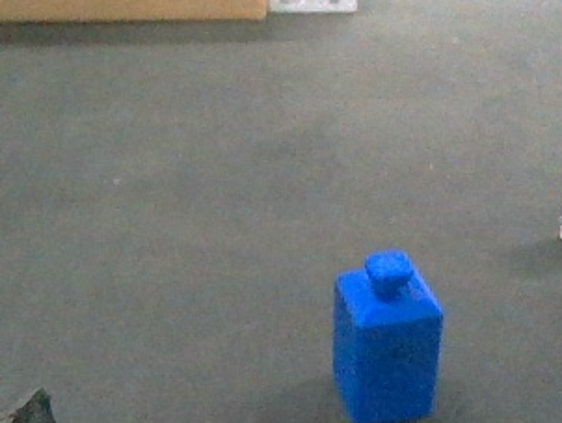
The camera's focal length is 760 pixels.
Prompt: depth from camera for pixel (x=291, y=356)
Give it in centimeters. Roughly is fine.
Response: 45cm

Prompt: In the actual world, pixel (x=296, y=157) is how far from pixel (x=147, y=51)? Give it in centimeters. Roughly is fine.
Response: 40cm

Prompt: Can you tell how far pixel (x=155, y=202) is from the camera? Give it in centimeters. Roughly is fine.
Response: 64cm

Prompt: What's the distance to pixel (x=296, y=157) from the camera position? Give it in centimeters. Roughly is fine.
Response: 72cm

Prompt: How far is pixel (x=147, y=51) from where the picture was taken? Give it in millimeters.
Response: 1028mm

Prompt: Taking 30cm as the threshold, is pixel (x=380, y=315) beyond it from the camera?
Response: Yes

